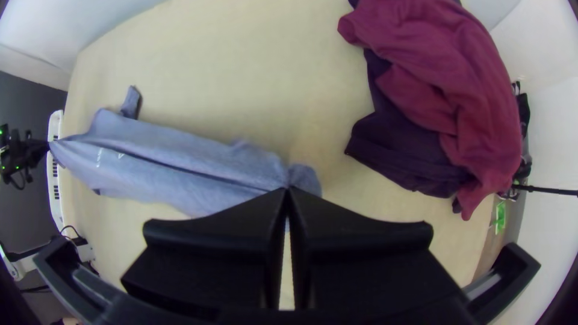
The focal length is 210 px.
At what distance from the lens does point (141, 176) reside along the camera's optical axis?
24.5 cm

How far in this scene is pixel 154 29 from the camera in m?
0.323

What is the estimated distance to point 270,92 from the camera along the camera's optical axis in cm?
26.0

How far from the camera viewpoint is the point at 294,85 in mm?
255

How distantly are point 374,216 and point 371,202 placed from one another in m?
0.019

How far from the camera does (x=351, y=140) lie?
0.746 feet

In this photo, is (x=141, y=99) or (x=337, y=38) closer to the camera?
(x=337, y=38)

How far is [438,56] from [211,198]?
29.4 centimetres

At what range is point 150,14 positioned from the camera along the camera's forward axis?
13.19 inches

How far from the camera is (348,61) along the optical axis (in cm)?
24.5

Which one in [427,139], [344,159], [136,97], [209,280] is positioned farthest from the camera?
[136,97]

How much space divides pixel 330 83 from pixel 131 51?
0.432 meters

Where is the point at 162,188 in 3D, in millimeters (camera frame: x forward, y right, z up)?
(242, -175, -70)

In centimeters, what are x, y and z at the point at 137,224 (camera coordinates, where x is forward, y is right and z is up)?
(28.7, -28.7, -16.4)

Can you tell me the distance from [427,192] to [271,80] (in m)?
0.243

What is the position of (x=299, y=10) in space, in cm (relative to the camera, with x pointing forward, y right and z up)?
(26.4, 1.5, 18.8)

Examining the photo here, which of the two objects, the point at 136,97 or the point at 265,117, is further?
the point at 136,97

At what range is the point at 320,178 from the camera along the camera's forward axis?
0.240 metres

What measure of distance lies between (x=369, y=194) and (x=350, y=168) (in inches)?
1.57

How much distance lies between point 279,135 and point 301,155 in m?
0.037

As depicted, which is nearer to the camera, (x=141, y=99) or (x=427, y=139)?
(x=427, y=139)

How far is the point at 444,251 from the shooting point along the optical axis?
19.6cm

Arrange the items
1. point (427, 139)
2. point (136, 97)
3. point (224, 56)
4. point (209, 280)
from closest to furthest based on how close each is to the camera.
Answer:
point (209, 280) → point (427, 139) → point (224, 56) → point (136, 97)
